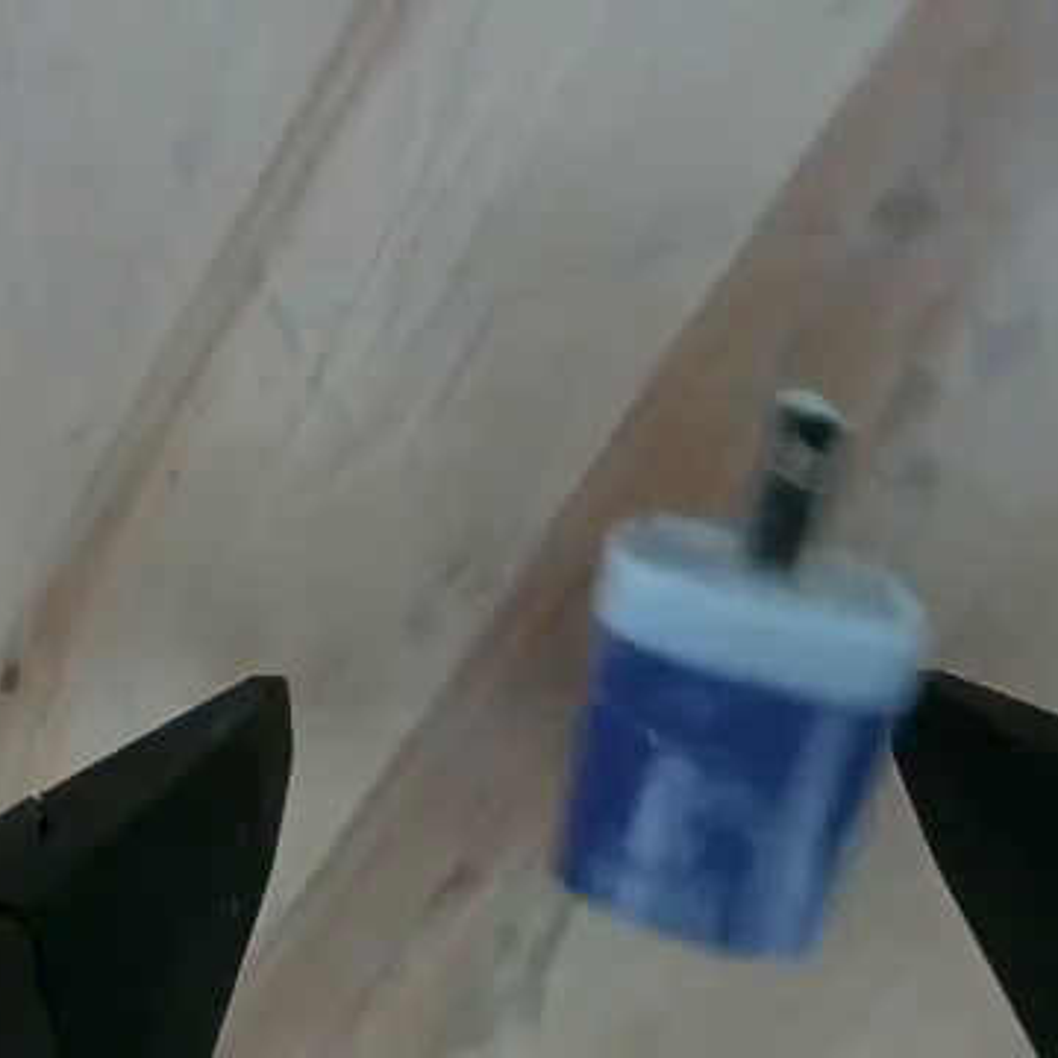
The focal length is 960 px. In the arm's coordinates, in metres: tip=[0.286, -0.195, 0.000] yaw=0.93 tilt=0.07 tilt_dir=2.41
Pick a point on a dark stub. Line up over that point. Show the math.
Dark stub: pixel (792, 495)
Spot straight below the gripper: (572, 617)
Gap right in the picture ~ 0.025 m
Gap up in the picture ~ 0.022 m
Picture right, in the arm's axes = (cos(yaw), sin(yaw)) = (cos(0.93), sin(0.93)) = (0.598, 0.802)
Picture up, in the arm's axes = (-sin(yaw), cos(yaw)) = (-0.802, 0.598)
Move = gap right * picture right + gap up * picture up = 0.025 * (0.598, 0.802) + 0.022 * (-0.802, 0.598) = (-0.003, 0.033) m
Goal = tip + move = (0.286, -0.195) + (-0.003, 0.033) = (0.283, -0.162) m
Distance to move = sqrt((-0.003)**2 + 0.033**2) = 0.033 m
Lined up already (within 0.02 m)? 0.033 >= 0.02, so no
